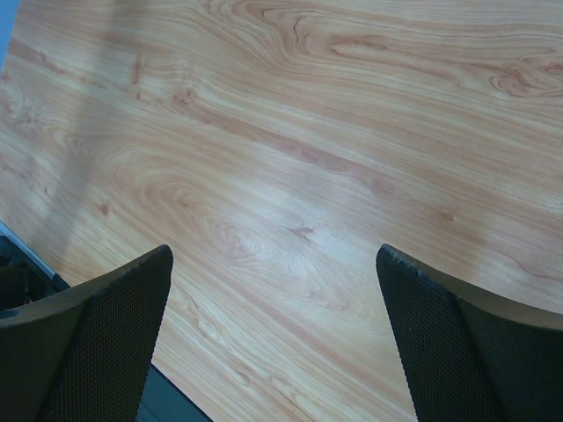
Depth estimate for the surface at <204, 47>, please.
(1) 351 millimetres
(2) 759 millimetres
1
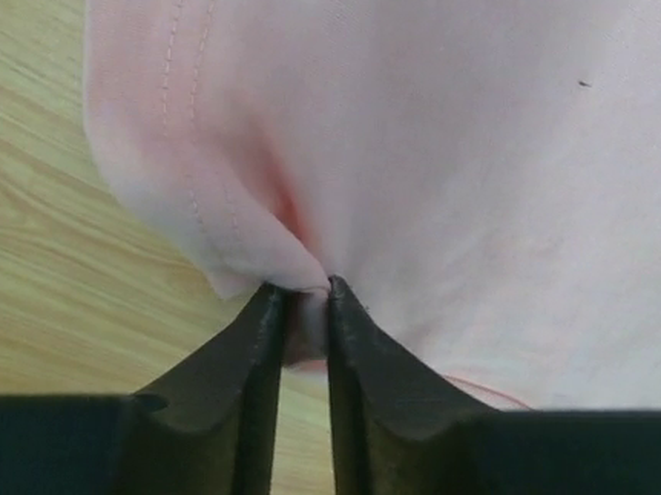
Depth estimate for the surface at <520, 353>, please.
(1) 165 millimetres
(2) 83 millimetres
1
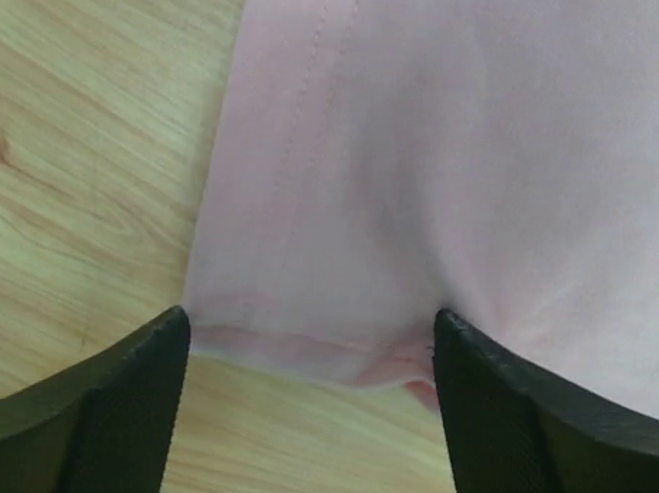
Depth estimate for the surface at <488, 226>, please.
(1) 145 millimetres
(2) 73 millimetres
1
